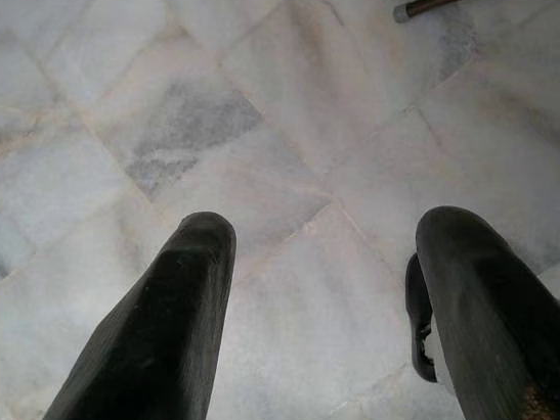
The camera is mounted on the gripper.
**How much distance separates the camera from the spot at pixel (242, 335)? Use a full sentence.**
Measured from the camera, the spot at pixel (242, 335) is 26.8 inches away.

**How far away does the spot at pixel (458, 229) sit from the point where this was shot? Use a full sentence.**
The depth at the spot at pixel (458, 229) is 3.4 inches.

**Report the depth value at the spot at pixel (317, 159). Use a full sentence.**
The range from the camera to the spot at pixel (317, 159) is 26.1 inches.

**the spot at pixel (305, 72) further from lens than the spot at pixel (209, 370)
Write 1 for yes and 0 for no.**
1

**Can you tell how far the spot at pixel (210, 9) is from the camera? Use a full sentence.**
From the lens, the spot at pixel (210, 9) is about 28.0 inches away.

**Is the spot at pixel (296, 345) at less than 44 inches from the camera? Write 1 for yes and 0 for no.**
1

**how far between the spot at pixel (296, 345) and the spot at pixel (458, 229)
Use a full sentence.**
A string stretched from the spot at pixel (296, 345) to the spot at pixel (458, 229) would measure 24.1 inches.

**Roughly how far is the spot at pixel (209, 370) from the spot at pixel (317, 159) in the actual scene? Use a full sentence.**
A string stretched from the spot at pixel (209, 370) to the spot at pixel (317, 159) would measure 23.6 inches.

